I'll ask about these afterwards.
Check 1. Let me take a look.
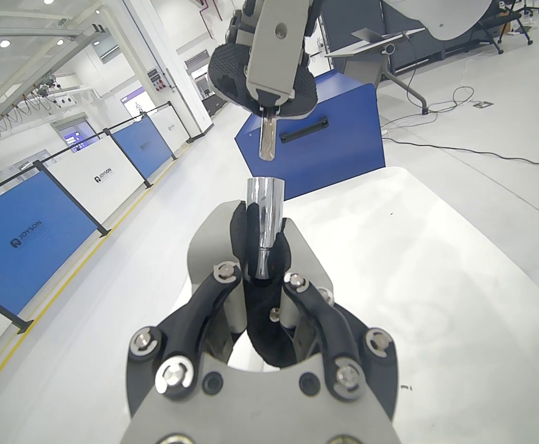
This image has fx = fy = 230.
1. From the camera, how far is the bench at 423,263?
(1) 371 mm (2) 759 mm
1
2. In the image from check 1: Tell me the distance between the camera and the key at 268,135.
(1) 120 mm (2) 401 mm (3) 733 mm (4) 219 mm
1
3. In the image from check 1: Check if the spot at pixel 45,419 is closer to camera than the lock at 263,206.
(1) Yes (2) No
2
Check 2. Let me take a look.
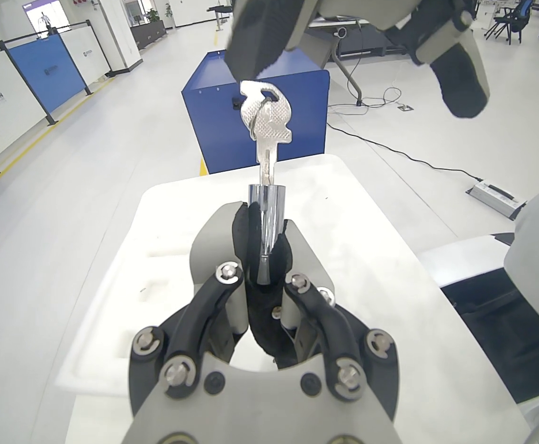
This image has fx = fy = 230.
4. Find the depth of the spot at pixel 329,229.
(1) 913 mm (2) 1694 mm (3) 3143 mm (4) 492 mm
4
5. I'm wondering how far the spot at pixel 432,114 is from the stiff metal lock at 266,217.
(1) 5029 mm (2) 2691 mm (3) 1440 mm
2
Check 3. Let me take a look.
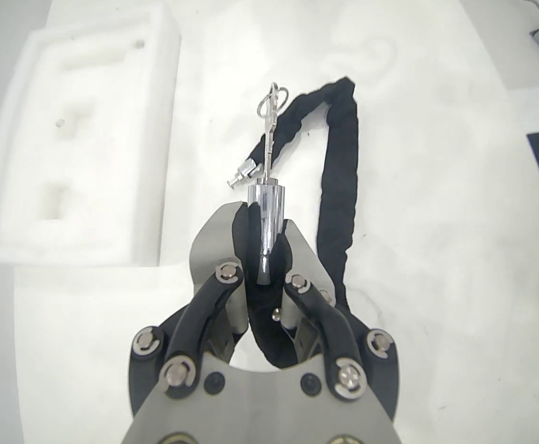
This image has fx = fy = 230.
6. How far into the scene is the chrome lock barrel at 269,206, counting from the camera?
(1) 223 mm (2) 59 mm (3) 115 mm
3
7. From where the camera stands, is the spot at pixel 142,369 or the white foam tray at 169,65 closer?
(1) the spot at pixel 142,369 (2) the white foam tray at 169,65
1
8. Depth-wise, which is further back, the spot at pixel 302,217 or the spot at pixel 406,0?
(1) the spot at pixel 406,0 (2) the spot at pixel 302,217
1
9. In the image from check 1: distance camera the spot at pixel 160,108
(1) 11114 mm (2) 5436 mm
2
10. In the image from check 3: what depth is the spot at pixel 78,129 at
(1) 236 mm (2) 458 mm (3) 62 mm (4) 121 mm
1
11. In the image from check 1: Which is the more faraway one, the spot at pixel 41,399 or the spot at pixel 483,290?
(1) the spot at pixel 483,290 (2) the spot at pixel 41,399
2
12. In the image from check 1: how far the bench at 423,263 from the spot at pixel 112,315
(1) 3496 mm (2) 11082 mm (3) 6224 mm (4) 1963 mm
4
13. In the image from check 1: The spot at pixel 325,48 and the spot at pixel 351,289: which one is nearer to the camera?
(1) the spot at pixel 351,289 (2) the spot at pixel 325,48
1
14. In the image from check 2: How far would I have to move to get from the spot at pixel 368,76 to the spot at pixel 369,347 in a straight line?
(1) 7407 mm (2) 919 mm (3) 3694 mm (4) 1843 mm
3
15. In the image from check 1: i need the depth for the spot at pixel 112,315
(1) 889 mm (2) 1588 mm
2
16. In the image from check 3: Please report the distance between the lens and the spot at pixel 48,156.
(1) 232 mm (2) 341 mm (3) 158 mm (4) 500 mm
1
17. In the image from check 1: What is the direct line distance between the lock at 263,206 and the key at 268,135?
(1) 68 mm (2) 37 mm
2
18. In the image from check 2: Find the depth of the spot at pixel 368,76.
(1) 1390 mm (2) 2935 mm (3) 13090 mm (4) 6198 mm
2
